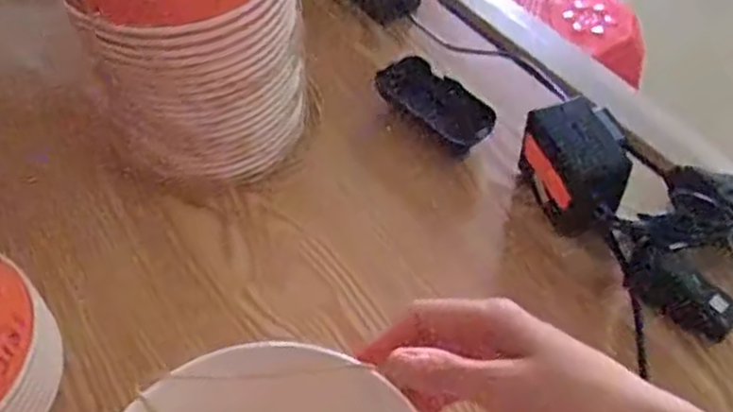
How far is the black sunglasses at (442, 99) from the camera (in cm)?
64.6
